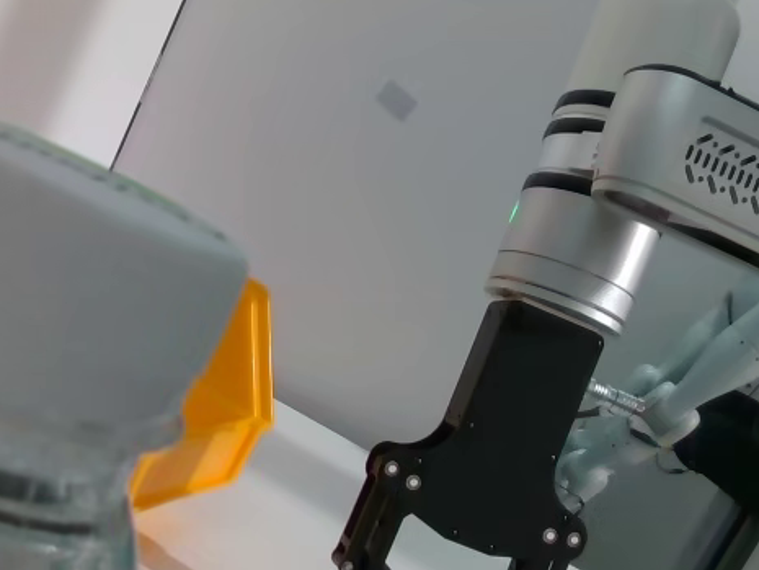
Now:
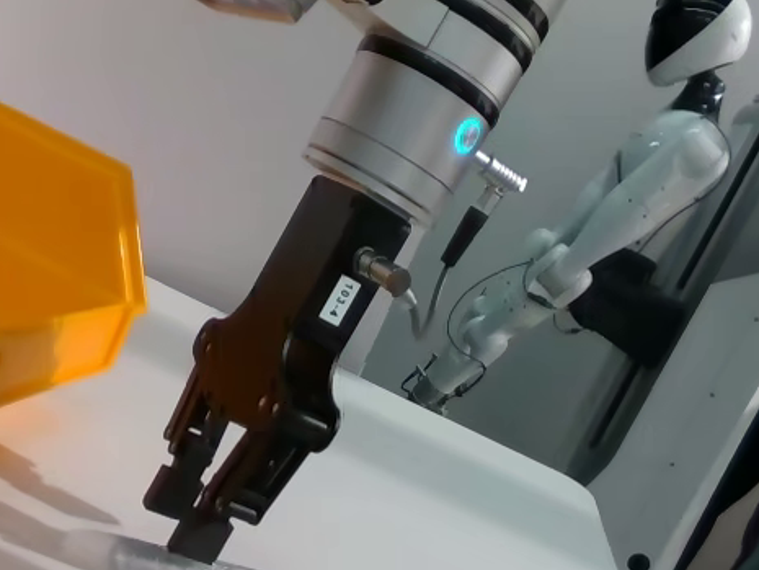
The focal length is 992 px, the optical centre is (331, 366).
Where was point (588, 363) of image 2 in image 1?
[691, 506]
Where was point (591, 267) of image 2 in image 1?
[699, 407]
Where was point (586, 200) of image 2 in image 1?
[694, 339]
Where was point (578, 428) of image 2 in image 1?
out of view
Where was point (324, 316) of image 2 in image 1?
moved
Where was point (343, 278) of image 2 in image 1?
moved
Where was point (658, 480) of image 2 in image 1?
out of view
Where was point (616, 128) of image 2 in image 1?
[726, 269]
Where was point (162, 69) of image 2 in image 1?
[292, 196]
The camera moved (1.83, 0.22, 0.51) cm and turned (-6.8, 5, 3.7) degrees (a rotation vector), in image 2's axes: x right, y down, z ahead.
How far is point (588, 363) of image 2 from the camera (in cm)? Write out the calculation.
Match in image 1: (691, 506)
Lens distortion: small
Without the rotation = (691, 506) rotated by (6.8, -5, -3.7) degrees = (597, 365)
Parallax in x = 597 - 588 = 9 px, too small to triangulate
Depth by eye: about 223.6 cm
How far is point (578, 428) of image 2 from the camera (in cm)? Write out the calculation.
Match in image 1: out of view, so can't triangulate
Depth by eye: about 214.2 cm
